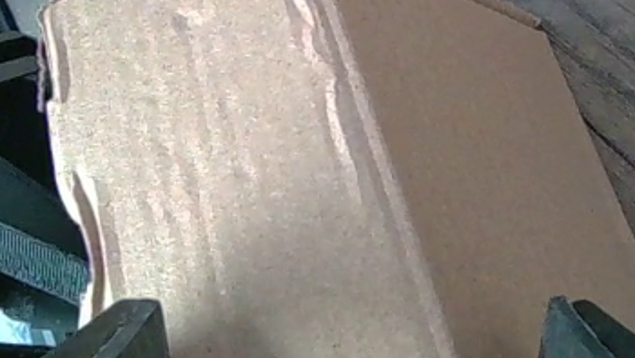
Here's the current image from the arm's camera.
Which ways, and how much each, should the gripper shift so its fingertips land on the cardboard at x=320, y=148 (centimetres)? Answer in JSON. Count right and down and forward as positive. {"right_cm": -0.5, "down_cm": -2.4, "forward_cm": 1.1}
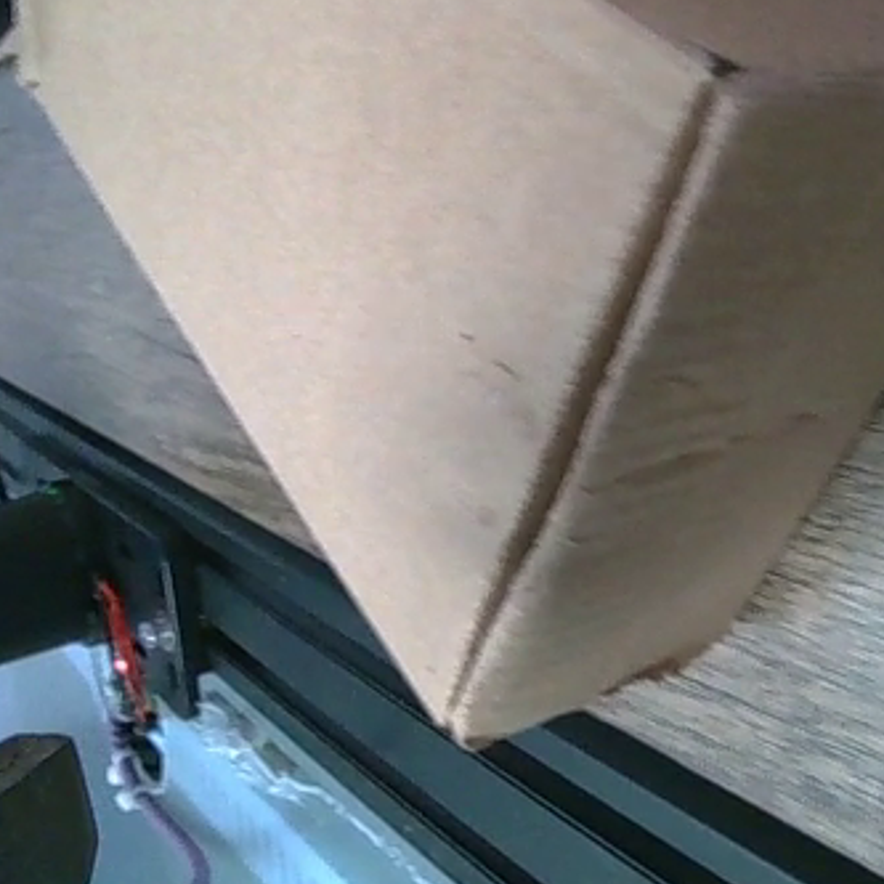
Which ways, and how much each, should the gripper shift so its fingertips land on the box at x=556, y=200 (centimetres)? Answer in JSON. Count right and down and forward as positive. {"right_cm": 0.1, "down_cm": -5.1, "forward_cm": 1.7}
